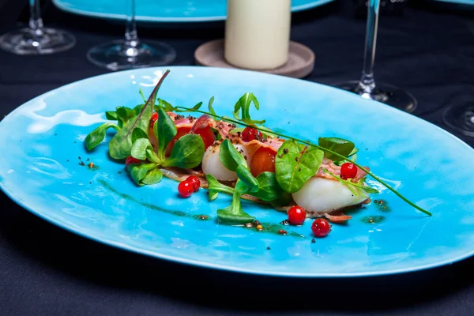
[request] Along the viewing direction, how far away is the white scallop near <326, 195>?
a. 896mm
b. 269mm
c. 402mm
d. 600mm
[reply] d
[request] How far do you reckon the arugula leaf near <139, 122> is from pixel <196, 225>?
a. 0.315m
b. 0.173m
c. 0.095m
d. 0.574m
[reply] c
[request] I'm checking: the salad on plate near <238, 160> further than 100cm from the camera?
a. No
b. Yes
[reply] a
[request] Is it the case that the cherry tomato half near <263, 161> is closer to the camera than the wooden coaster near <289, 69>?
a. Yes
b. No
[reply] a
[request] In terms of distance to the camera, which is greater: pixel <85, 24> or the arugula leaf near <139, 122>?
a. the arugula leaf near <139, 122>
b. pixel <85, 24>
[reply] b
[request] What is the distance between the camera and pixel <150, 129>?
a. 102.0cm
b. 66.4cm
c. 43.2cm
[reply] b
